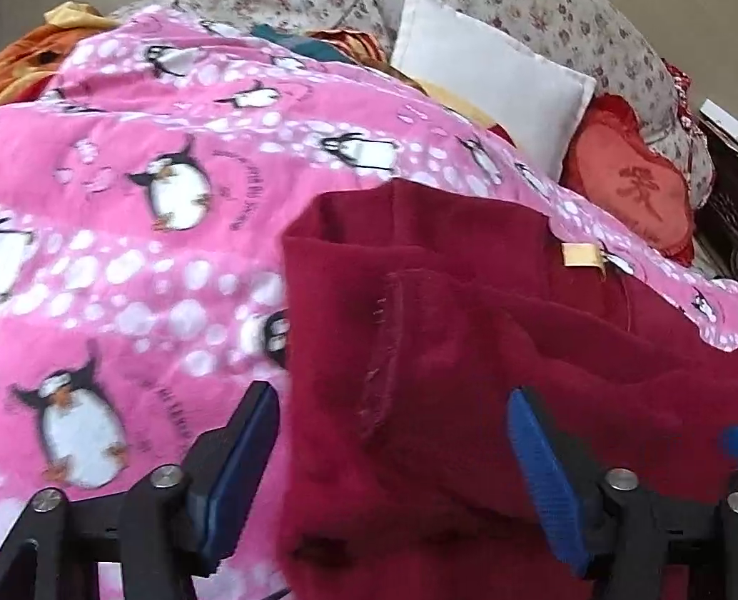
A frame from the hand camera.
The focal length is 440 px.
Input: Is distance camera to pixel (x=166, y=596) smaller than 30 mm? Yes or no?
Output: No.
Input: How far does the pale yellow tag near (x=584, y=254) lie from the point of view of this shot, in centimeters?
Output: 27.7 cm.
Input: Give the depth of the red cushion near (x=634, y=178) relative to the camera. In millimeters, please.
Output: 777 mm.
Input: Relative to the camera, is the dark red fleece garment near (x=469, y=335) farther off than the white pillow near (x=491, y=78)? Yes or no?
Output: No.
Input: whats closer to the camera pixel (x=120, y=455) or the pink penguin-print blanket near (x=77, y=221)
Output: Pixel (x=120, y=455).
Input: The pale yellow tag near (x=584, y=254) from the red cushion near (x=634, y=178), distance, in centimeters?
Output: 68.0 cm.
